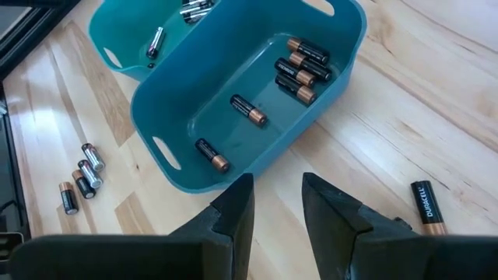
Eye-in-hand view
What horizontal direction, left or right, takes the dark Duracell battery at pixel x=305, y=78 to the silver battery at pixel x=92, y=176 in this picture?

left

relative to the dark Duracell battery at pixel x=305, y=78, is the silver battery at pixel x=92, y=176 down or up in the photo

down

